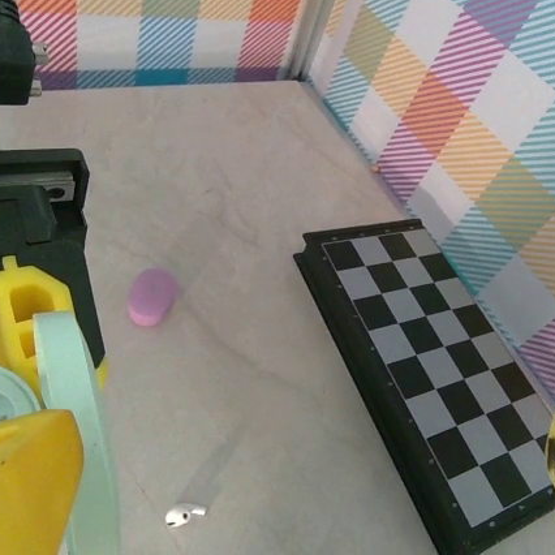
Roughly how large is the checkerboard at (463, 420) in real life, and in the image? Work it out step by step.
Actual span ≈ 34.7 cm
Opposite edges: (369, 229), (516, 528)
Apparent span = √((516 − 369)² + (528 − 229)²) = 333 px
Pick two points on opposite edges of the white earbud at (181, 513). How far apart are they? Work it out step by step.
Actual span ≈ 2.9 cm
Opposite edges: (165, 521), (199, 505)
Apparent span = √((199 − 165)² + (521 − 505)²) = 38 px
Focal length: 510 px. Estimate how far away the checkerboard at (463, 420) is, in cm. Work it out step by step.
Depth = focal length × actual span / apparent span = 510 × 34.7 / 333 = 53.1 cm
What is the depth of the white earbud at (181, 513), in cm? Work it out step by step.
Depth = focal length × actual span / apparent span = 510 × 2.9 / 38 = 38.9 cm
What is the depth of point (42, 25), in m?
0.677
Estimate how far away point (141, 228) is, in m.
0.585
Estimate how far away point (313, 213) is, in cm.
69.2
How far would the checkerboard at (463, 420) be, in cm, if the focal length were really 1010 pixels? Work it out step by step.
Depth = focal length × actual span / apparent span = 1010 × 34.7 / 333 = 105.2 cm
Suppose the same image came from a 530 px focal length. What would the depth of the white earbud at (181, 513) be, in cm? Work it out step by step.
Depth = focal length × actual span / apparent span = 530 × 2.9 / 38 = 40.4 cm
